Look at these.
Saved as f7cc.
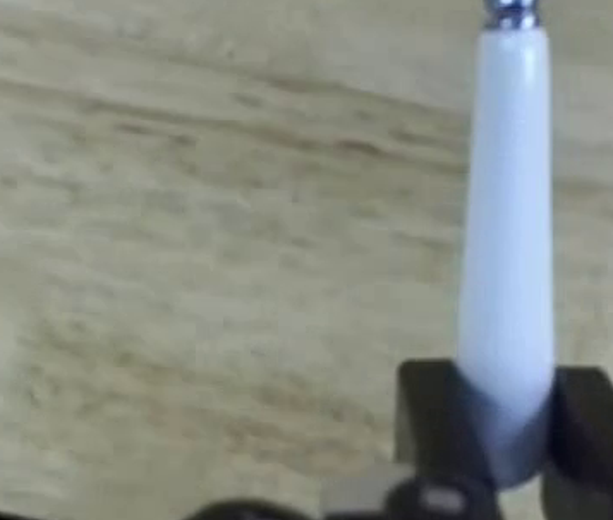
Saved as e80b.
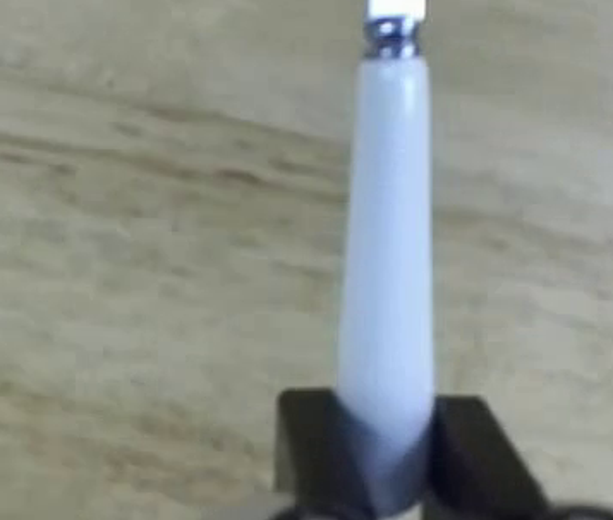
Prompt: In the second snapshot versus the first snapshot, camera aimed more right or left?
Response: Right

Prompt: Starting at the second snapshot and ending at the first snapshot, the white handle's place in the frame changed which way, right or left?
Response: Right

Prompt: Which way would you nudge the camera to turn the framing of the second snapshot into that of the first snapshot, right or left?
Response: Left

